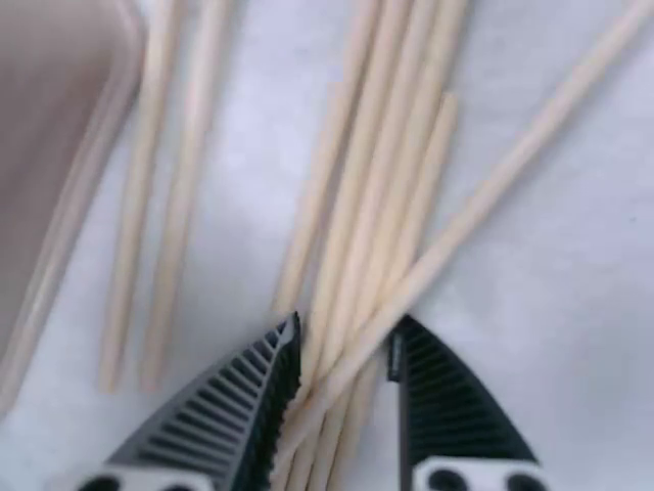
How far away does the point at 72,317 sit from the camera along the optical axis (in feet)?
0.45

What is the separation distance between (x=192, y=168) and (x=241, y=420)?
62 millimetres

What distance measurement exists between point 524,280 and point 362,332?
0.142ft

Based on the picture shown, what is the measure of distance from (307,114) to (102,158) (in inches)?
2.10

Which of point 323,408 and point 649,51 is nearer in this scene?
point 649,51

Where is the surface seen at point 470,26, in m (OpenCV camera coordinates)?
(0.033, -0.046, 0.101)

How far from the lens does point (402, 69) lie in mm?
106

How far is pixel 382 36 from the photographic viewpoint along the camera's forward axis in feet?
0.34

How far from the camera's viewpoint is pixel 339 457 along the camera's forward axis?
13.9 centimetres

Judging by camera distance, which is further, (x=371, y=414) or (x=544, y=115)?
(x=371, y=414)

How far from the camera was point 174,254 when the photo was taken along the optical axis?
12.6cm

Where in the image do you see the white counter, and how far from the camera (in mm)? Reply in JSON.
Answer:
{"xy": [572, 339], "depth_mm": 122}

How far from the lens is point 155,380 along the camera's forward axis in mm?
141

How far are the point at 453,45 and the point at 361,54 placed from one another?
20 millimetres

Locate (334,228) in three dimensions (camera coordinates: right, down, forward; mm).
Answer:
(5, -3, 119)

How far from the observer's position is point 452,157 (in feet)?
0.37

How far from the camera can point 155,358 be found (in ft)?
0.45

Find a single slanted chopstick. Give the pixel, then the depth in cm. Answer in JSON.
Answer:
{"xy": [531, 152], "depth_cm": 10.5}
